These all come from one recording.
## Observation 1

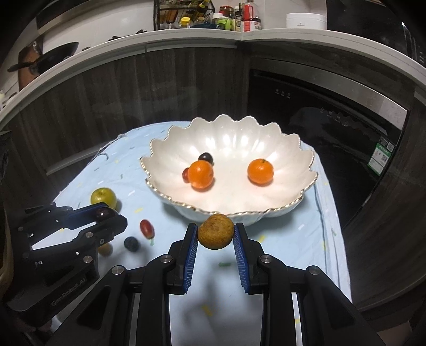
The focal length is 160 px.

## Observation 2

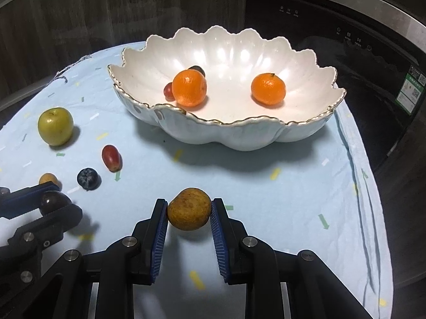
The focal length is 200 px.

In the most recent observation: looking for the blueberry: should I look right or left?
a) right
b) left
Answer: b) left
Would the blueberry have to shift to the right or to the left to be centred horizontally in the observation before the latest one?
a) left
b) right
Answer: b) right
